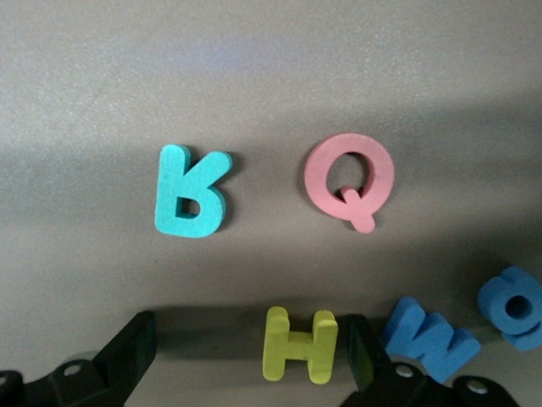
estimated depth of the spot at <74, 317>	14.0 centimetres.
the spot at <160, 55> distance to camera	11.7 centimetres.
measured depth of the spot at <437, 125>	12.2 centimetres.
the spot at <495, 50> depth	11.6 centimetres.
